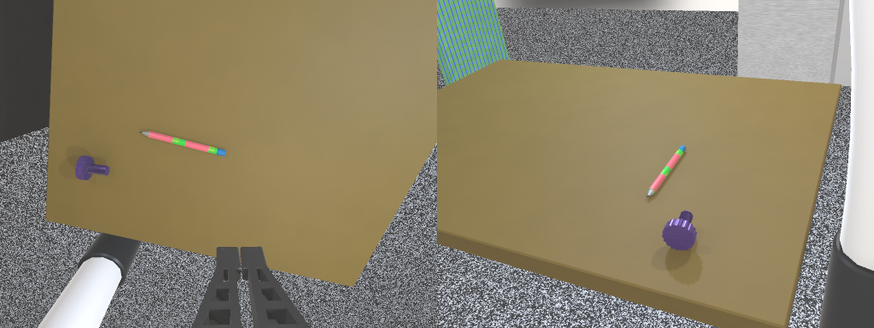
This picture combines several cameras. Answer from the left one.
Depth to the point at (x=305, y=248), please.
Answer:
Judging by eye, the point at (x=305, y=248) is 18.6 inches from the camera.
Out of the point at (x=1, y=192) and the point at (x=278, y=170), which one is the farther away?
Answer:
When the point at (x=1, y=192) and the point at (x=278, y=170) are compared by camera distance, the farther is the point at (x=1, y=192).
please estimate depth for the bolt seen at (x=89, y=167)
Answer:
The bolt seen at (x=89, y=167) appears at a camera distance of 15.4 inches.
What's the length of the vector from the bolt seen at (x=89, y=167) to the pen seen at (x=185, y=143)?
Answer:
The 3D distance between the bolt seen at (x=89, y=167) and the pen seen at (x=185, y=143) comes to 6.0 inches.
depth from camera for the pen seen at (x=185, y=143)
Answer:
Judging by eye, the pen seen at (x=185, y=143) is 15.5 inches from the camera.
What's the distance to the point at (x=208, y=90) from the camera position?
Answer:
The picture puts the point at (x=208, y=90) at a depth of 14.8 inches.
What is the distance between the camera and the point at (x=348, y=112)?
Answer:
From where the picture was taken, the point at (x=348, y=112) is about 15.2 inches away.
